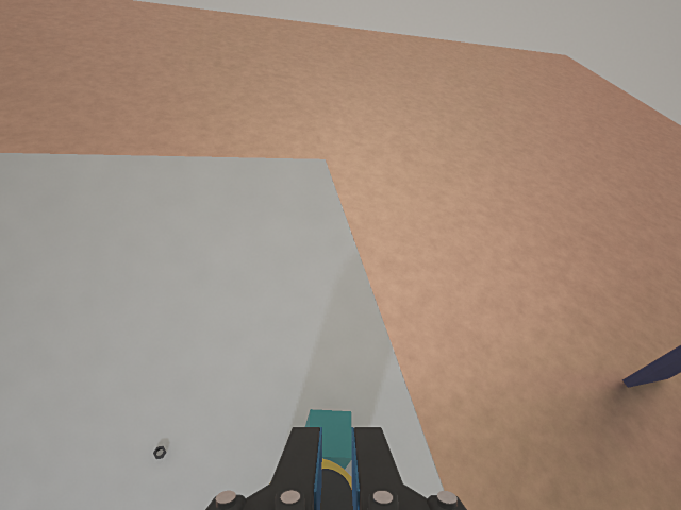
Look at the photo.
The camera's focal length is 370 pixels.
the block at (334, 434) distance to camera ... 33.6 cm
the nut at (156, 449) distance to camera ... 34.4 cm
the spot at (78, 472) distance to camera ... 32.6 cm
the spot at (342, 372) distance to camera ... 43.5 cm
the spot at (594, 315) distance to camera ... 169.8 cm
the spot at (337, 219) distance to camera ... 62.3 cm
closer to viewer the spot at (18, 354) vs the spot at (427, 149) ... The spot at (18, 354)
